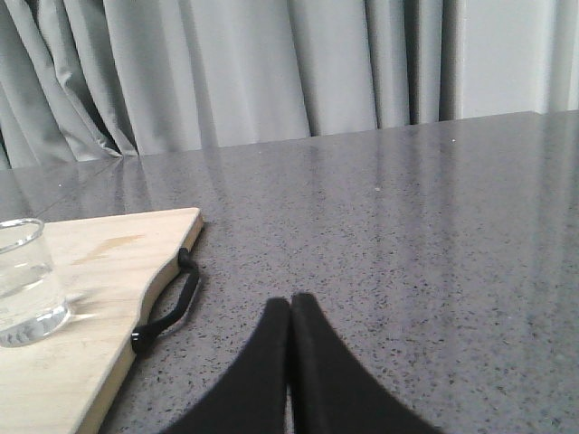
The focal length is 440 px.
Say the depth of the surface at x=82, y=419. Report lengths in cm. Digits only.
19.9
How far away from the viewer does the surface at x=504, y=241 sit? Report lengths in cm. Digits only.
33.5
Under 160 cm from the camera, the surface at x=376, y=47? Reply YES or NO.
YES
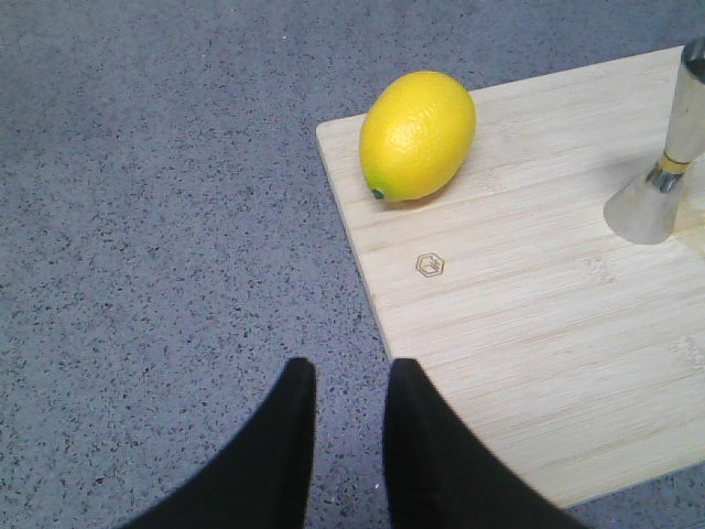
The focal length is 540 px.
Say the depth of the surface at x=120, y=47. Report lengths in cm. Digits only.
48.0
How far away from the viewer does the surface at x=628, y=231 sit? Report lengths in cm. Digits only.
33.2
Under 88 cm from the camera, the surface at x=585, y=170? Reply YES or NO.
YES
